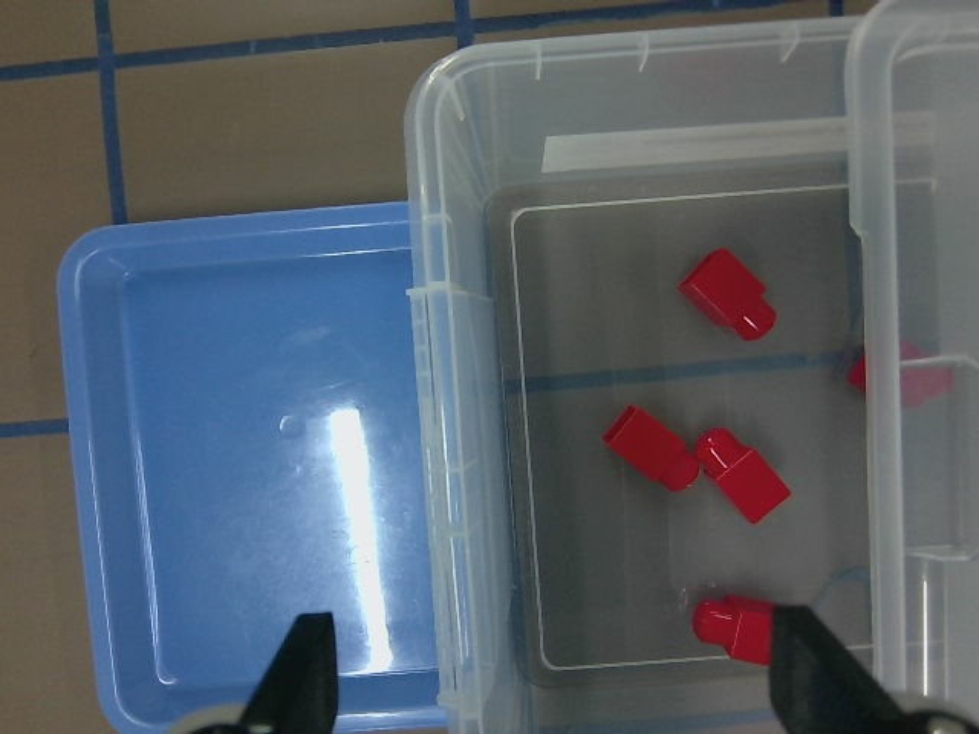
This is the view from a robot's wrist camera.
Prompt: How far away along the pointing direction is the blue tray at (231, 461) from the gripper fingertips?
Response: About 314 millimeters

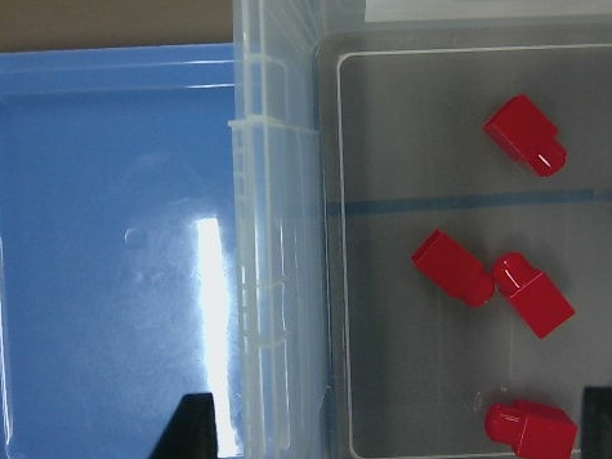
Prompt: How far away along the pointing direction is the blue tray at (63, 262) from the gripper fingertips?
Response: About 271 millimeters

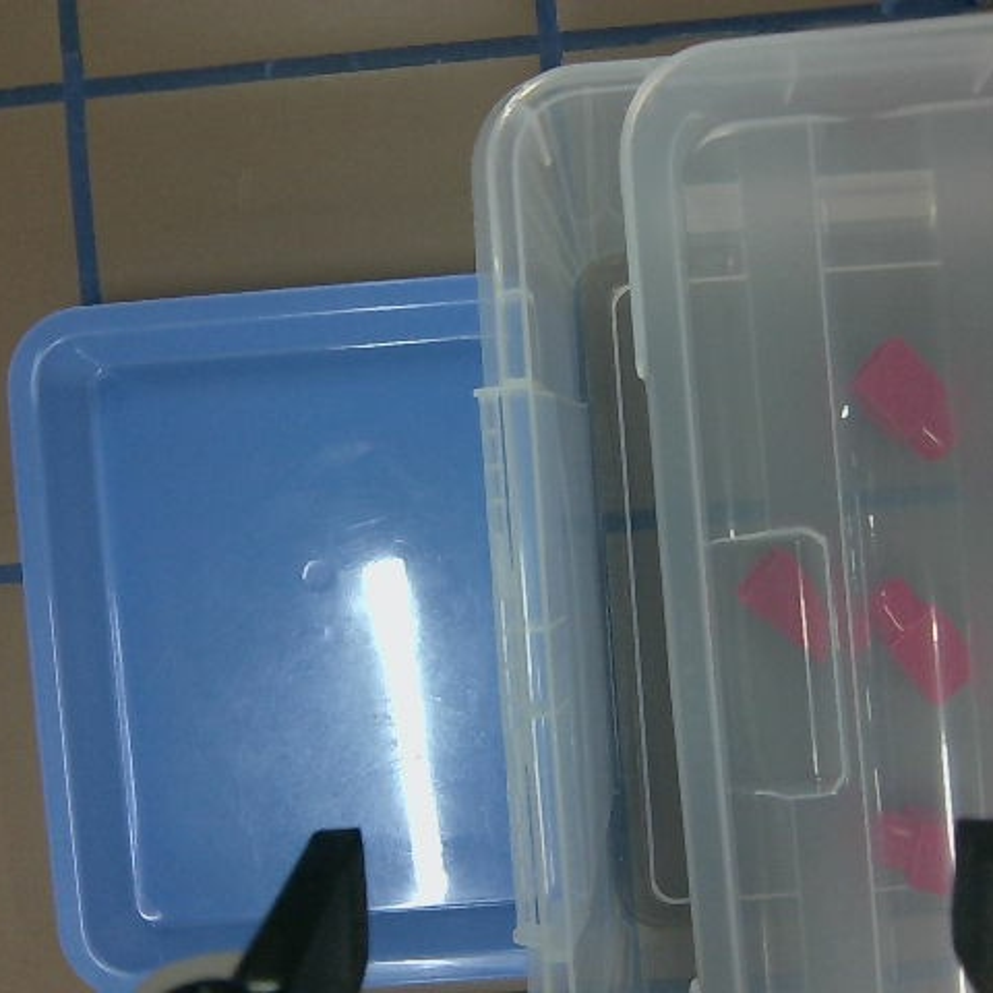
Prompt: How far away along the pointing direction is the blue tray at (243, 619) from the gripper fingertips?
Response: About 319 millimeters

